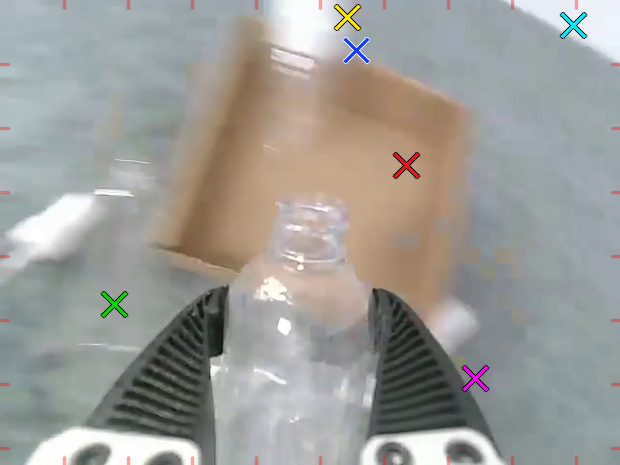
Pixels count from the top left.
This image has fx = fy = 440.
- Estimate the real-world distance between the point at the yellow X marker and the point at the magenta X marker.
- 294 millimetres
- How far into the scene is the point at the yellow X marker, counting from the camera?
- 362 millimetres
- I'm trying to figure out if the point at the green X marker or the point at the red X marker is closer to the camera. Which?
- the point at the green X marker
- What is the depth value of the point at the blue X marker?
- 353 millimetres
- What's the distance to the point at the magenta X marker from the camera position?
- 289 millimetres
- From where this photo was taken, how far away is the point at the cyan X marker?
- 395 millimetres
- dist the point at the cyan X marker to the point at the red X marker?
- 224 millimetres
